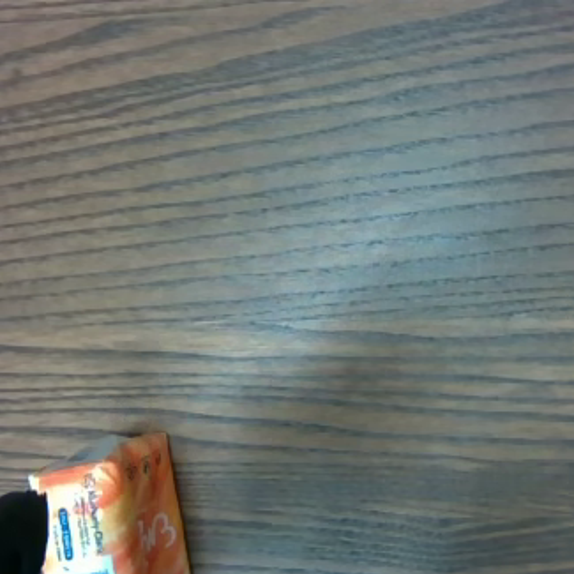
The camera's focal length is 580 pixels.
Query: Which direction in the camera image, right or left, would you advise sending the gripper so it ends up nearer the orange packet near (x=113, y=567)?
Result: Left
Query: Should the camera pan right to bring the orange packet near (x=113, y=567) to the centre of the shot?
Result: No
